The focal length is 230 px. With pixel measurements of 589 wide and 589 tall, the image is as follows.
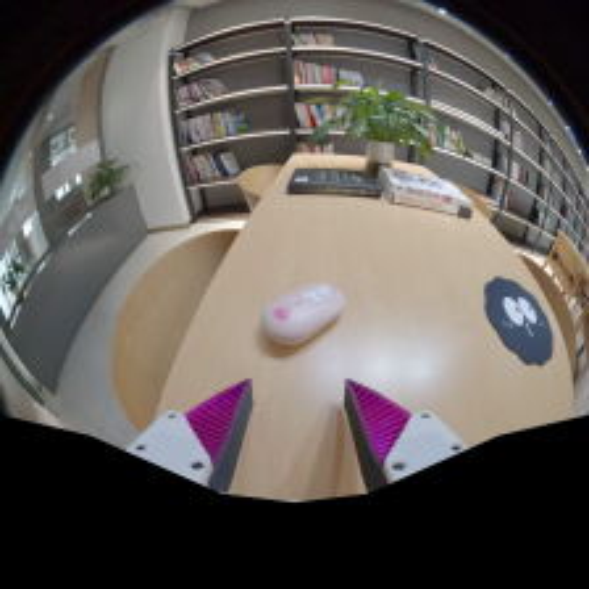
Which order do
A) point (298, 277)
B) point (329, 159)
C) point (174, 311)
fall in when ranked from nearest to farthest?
point (298, 277)
point (174, 311)
point (329, 159)

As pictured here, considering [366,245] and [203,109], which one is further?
[203,109]

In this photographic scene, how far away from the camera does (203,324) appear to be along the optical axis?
0.28m

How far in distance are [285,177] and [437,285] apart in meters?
0.59

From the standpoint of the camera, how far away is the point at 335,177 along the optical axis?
58.2 centimetres

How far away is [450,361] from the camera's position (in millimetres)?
215

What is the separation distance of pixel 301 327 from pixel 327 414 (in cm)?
9.1

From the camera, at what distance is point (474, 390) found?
182 mm

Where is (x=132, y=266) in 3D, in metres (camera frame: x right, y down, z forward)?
(-1.556, -0.257, 1.790)

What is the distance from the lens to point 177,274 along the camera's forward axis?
45.0 centimetres

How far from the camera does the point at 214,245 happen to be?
50.3 cm

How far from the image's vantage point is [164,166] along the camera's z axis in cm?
166.9

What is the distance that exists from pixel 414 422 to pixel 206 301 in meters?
0.29

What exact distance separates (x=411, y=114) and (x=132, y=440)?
1.71m

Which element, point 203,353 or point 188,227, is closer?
point 203,353

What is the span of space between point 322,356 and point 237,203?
2.48 meters

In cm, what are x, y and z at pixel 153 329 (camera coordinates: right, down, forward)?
(-26.8, 6.9, 37.4)

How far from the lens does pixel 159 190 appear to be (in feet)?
6.08

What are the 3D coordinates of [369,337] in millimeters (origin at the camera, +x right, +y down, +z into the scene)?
(85, 50, 250)

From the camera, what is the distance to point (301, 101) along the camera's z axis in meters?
1.51

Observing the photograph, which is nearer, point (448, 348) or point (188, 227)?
point (448, 348)

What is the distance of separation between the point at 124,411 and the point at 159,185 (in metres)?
2.33

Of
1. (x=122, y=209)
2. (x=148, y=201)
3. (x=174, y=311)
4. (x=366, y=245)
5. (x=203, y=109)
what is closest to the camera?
(x=366, y=245)
